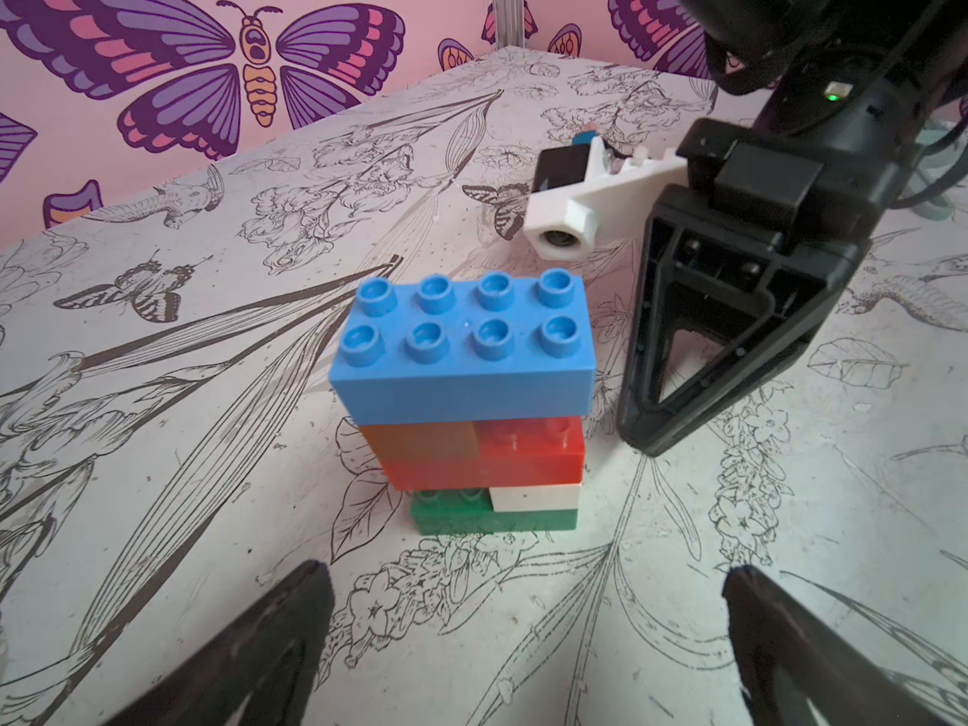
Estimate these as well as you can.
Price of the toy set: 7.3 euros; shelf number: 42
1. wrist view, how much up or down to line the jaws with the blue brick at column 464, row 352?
The blue brick at column 464, row 352 is 4.6 cm up.
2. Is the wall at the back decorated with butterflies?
Yes, the wall at the back has butterflies on it.
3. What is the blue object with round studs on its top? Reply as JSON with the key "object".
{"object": "toy building brick"}
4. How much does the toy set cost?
7.3 euros
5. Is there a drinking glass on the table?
No, there isn't.
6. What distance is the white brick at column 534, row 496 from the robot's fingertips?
Approximately 4.6 cm.
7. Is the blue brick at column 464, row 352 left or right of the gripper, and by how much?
Approximately 1.6 cm to the left.
